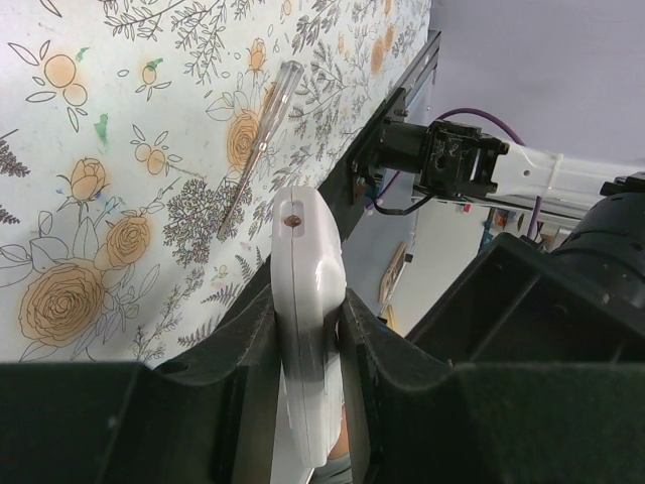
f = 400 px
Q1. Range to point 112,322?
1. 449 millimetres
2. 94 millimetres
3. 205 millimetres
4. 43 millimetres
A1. 3. 205 millimetres

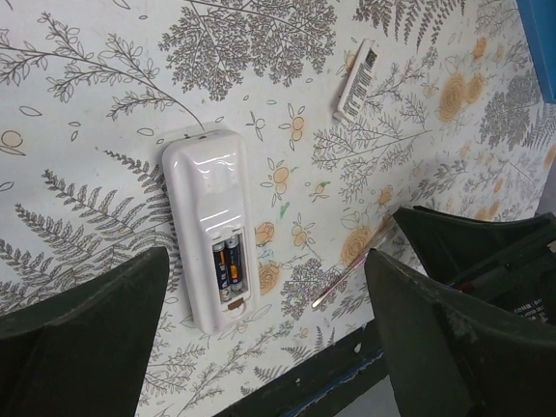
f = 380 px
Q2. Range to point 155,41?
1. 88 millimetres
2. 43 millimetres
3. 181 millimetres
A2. 3. 181 millimetres

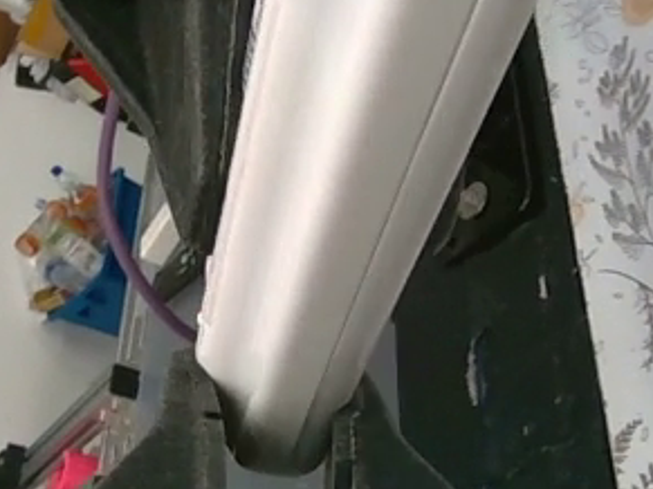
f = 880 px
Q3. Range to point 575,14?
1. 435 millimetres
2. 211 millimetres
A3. 1. 435 millimetres

